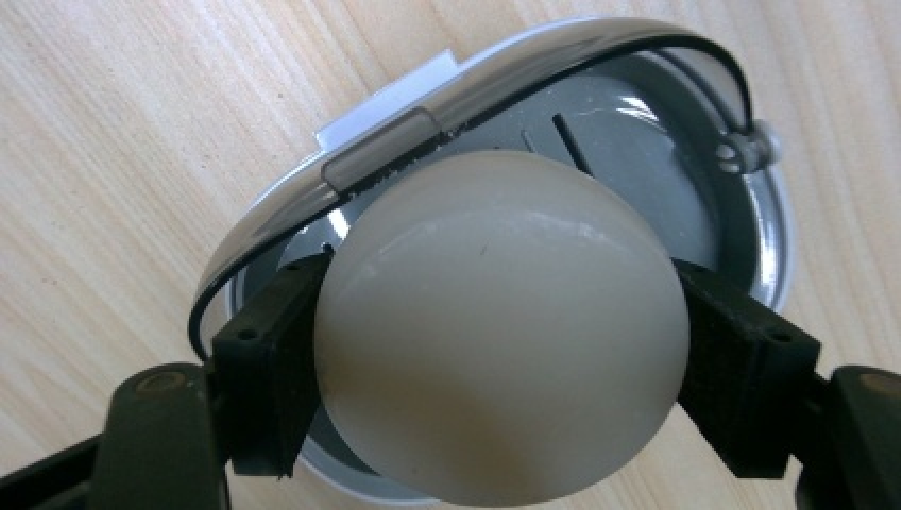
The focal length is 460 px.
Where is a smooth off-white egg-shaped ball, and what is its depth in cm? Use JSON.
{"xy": [500, 328], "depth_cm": 7.2}
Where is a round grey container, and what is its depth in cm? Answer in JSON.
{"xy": [647, 137], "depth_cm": 11.5}
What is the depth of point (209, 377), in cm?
6.7
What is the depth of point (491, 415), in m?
0.077
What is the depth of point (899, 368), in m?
0.169
